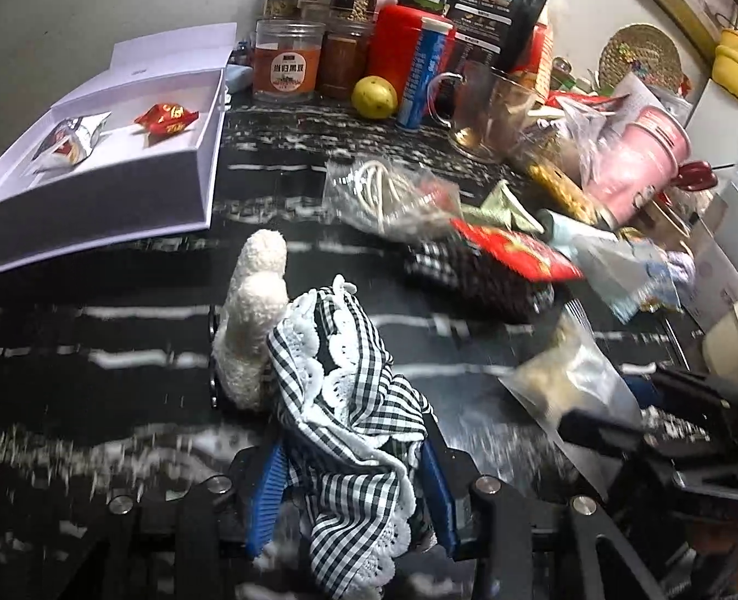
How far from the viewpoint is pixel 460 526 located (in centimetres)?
6.3

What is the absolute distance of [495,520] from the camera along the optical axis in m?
0.060

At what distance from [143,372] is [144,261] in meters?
0.076

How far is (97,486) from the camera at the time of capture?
9.1 cm

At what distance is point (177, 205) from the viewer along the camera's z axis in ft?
0.586

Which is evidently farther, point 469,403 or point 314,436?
point 469,403

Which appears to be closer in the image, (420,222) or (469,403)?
(469,403)

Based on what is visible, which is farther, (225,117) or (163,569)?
(225,117)

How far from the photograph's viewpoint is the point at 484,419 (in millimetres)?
156

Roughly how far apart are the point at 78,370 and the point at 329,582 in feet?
0.501

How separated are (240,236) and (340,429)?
15.4 centimetres

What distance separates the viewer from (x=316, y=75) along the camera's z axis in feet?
1.208

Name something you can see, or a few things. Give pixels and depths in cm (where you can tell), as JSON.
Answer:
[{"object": "silver packet", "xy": [67, 145]}, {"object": "glass mug", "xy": [482, 109]}, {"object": "red packet", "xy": [165, 118], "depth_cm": 24.5}, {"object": "open white box", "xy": [92, 181], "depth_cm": 13.8}, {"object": "black-and-white checked dress", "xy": [351, 400], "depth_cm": 9.4}, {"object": "lemon", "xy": [375, 95], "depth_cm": 33.3}]

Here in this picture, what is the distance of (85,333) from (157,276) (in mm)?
55

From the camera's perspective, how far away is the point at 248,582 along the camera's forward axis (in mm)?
88

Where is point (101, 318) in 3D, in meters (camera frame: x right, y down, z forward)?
(-0.145, 0.006, 0.141)

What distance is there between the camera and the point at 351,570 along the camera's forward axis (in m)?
0.074

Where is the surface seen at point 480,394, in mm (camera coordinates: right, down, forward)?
(59, 48, 165)
